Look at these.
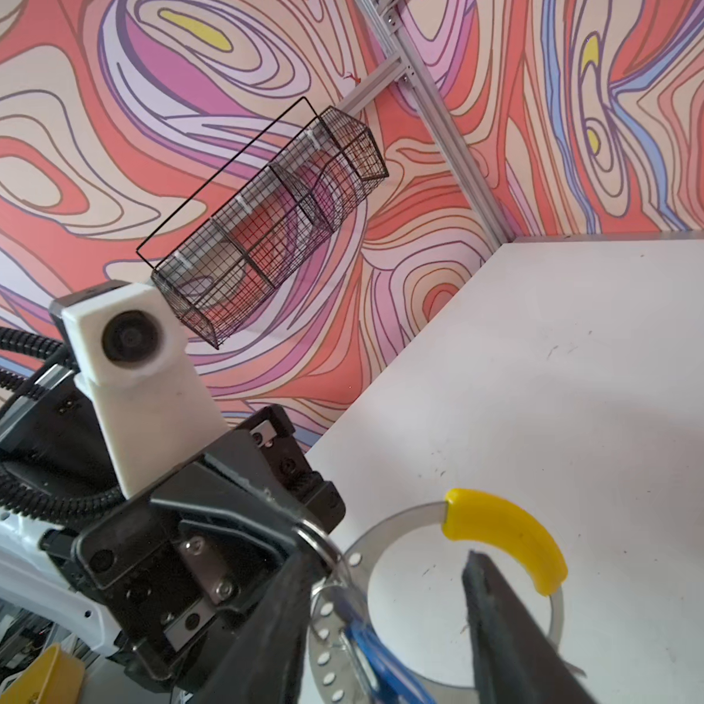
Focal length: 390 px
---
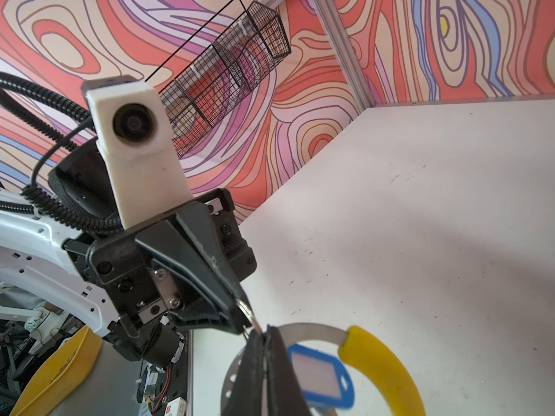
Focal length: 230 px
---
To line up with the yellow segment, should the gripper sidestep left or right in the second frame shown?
right

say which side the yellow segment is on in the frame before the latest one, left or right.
right

